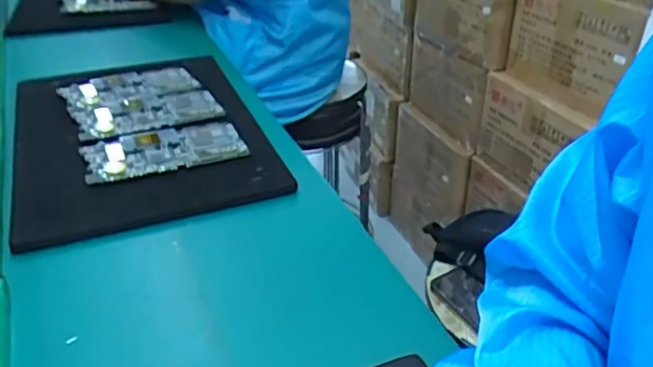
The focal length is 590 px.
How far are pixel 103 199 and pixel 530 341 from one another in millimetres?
381

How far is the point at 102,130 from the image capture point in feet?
2.053

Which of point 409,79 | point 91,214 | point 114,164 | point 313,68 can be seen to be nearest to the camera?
point 91,214

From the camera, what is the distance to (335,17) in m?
1.140

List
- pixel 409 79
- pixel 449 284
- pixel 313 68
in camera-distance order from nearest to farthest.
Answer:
pixel 449 284
pixel 313 68
pixel 409 79

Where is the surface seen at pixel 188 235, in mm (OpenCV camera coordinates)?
(-123, 46, 523)

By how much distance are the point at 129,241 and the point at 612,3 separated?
804 millimetres

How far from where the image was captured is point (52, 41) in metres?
1.007

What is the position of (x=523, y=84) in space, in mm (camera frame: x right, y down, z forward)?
(375, -189, 1119)

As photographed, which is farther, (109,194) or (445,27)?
(445,27)

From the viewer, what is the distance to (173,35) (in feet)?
3.423

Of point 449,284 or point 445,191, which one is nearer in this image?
point 449,284

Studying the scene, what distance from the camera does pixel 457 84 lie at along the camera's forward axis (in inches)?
50.13

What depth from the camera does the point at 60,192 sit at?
0.522m

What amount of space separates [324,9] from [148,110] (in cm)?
54.4

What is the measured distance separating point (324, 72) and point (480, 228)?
0.449 metres

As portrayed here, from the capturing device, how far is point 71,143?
0.604 meters

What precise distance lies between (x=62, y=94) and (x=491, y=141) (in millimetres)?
826

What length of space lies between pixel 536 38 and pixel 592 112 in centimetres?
18.5

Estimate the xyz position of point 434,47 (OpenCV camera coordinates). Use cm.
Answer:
(24.7, -30.9, 134.1)

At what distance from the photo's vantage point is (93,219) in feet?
1.663

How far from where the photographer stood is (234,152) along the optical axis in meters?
0.598
